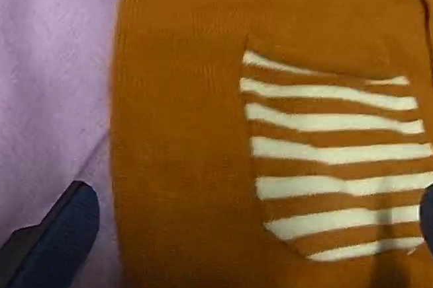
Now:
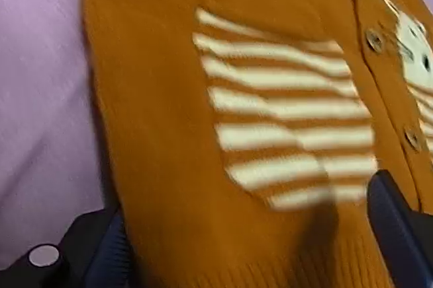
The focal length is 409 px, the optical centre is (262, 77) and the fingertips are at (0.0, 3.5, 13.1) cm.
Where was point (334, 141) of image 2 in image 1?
[391, 187]
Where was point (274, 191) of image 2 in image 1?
[315, 243]
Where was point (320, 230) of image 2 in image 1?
[364, 286]
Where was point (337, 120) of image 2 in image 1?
[397, 163]
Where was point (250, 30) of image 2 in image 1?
[302, 69]
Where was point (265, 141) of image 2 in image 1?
[310, 190]
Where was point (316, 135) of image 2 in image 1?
[371, 181]
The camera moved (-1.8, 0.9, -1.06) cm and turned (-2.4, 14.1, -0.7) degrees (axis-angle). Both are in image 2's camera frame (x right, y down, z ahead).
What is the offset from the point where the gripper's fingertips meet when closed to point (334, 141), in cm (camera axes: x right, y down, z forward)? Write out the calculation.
In image 1: (391, 187)
Lens distortion: too large to triangulate
Estimated depth ≈ 16.2 cm
Right of the camera = (x − centre x) × depth ÷ focal length = (334 − 262) × 16.2 ÷ 409 = 2.9 cm
Down from the camera = (y − centre y) × depth ÷ focal length = (141 − 77) × 16.2 ÷ 409 = 2.5 cm
From the fingertips = (right, down, depth) − fingertips = (2.9, 2.5, 16.2) − (0.0, 3.5, 13.1) = (2.9, -1.0, 3.1) cm
Is that point where the fingertips would close? no
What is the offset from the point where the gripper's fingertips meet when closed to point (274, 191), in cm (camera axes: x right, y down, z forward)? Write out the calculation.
In image 1: (315, 243)
Lens distortion: large, but it mostly cancels out here
With the camera's turn undone = (315, 243) rotated by (2.4, -14.1, 0.7) degrees = (212, 223)
Shift in x = 212 − 274 = -62 px
Pixels from centre = 212 − 262 = -50 px
Depth = (focal length × move right − pixels from centre × move ahead) ÷ shift = (409 × (-1.8) − (-50) × (-1.06)) ÷ (-62) = (-736.2 − 53) ÷ (-62) = -789.2 ÷ (-62) = 12.7 cm
Right of the camera = (x − centre x) × depth ÷ focal length = (274 − 262) × 12.7 ÷ 409 = 0.4 cm
Down from the camera = (y − centre y) × depth ÷ focal length = (191 − 77) × 12.7 ÷ 409 = 3.5 cm
From the fingertips = (right, down, depth) − fingertips = (0.4, 3.5, 12.7) − (0.0, 3.5, 13.1) = (0.4, 0.0, -0.4) cm
Is that point where the fingertips would close? yes
